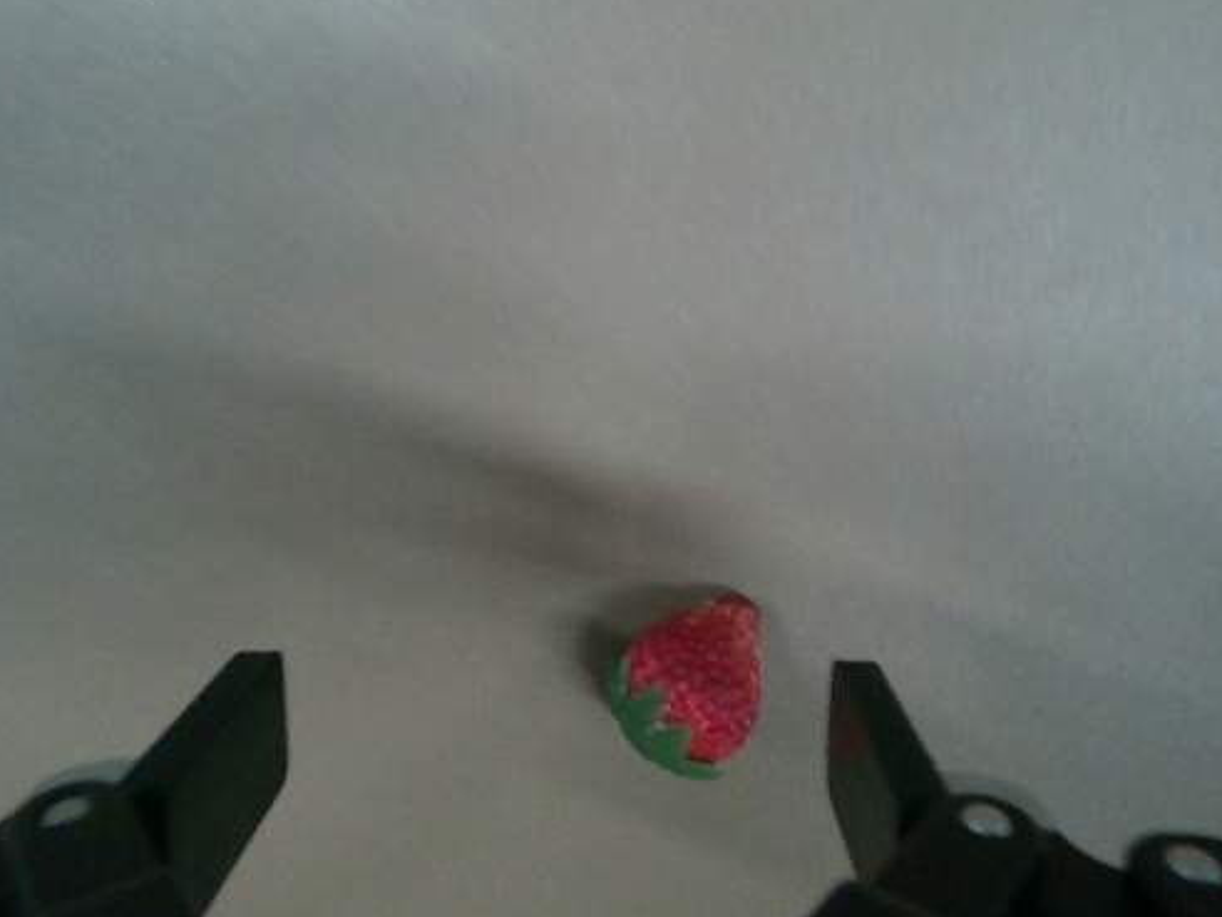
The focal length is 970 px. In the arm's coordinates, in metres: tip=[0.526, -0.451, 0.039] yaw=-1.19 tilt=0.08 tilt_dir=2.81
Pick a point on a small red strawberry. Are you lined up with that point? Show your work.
Small red strawberry: pixel (686, 684)
Where the gripper would land: (581, 612)
Offset right in the image ≈ 0.022 m
Offset up in the image ≈ -0.006 m
Image right, in the arm's axes = (cos(yaw), sin(yaw)) = (cos(-1.19), sin(-1.19)) = (0.372, -0.928)
Image up, in the arm's axes = (-sin(yaw), cos(yaw)) = (0.928, 0.372)
Move = offset right × image right + offset up × image up = 0.022 × (0.372, -0.928) + (-0.006) × (0.928, 0.372) = (0.003, -0.023) m
Goal = tip + move = (0.526, -0.451) + (0.003, -0.023) = (0.529, -0.474) m
Length of the move = √(0.003² + (-0.023)²) = 0.023 m
Lined up (within 0.02 m)? 0.023 ≥ 0.02, so no
